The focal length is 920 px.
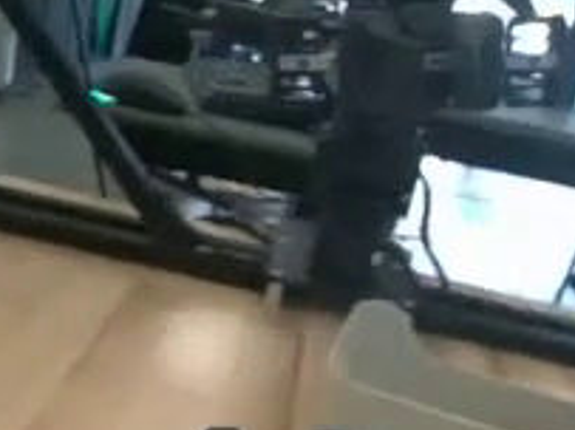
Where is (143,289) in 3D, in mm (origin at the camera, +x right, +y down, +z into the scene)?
(-114, 59, 708)

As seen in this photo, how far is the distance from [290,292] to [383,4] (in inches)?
9.81

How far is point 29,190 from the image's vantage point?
0.832 metres

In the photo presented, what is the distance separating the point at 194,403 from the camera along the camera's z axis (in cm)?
54.3

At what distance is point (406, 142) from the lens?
73.3 cm

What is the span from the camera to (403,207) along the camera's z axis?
29.97 inches

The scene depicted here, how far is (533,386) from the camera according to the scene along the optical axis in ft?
2.317

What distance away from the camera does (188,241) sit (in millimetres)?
773

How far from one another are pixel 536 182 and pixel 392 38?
2.123 feet

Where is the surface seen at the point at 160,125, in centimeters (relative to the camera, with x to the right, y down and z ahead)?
(-15.6, -10.6, 111.8)

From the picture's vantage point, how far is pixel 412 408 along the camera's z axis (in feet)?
1.338

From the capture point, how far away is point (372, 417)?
0.414 metres

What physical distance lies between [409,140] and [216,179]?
44.7cm

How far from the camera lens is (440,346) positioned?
29.33 inches

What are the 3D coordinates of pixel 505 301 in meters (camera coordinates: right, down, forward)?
(0.198, 0.081, 0.863)

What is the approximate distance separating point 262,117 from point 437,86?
0.650m

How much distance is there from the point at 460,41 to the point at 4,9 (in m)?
0.366
